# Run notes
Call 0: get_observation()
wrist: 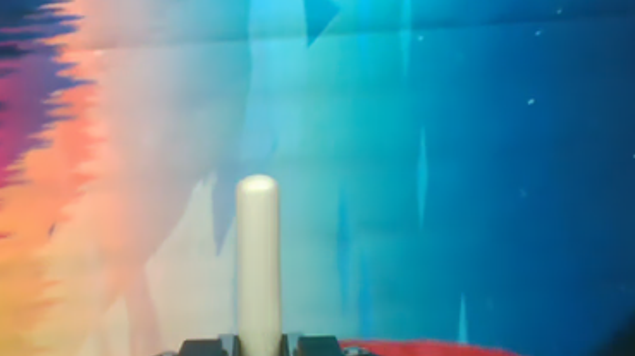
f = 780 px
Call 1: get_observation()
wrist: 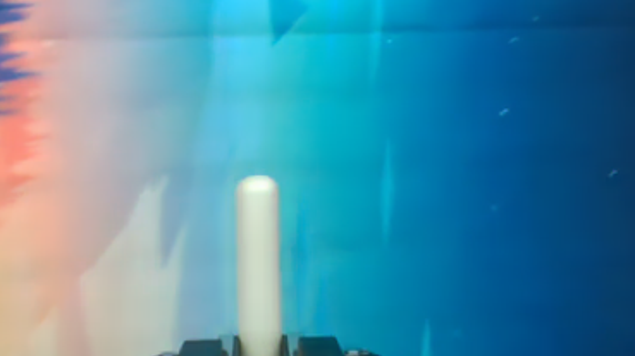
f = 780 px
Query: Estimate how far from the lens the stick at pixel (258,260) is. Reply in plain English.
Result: I'd estimate 0.165 metres.
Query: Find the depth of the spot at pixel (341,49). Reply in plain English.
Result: Approximately 0.414 metres.
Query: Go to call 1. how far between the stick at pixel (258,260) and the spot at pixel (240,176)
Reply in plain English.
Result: Estimated: 0.234 metres.
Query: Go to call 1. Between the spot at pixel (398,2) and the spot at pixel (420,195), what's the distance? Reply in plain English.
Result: They're about 0.106 metres apart.
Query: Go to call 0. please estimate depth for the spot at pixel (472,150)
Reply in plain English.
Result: The camera is 0.446 metres from the spot at pixel (472,150).
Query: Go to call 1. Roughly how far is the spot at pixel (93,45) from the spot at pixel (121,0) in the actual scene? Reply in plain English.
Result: They're about 0.028 metres apart.
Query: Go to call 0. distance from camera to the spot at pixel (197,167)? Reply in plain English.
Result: The spot at pixel (197,167) sits about 0.420 metres away.
